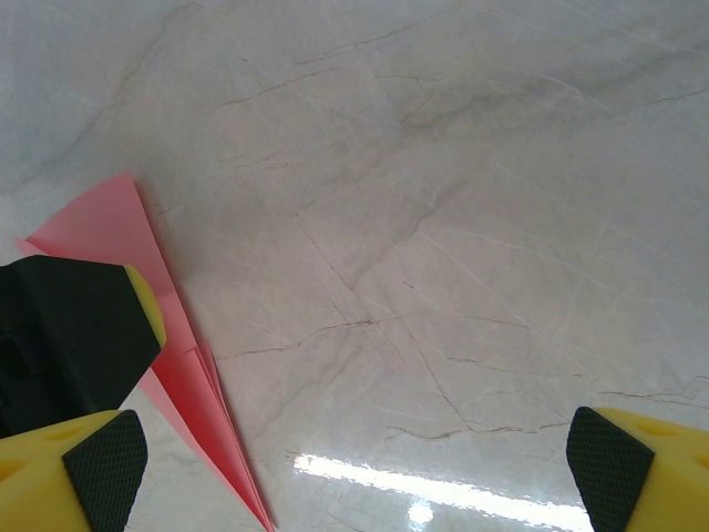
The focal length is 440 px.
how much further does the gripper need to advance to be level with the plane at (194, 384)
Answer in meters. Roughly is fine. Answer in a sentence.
The forward distance from the fingertips along the gripper's axis to the plane at (194, 384) is 0.11m.
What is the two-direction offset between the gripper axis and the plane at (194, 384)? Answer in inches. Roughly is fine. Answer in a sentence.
The alignment correction needed for the plane at (194, 384) in the end effector's frame is 3in to the left and 3in down.
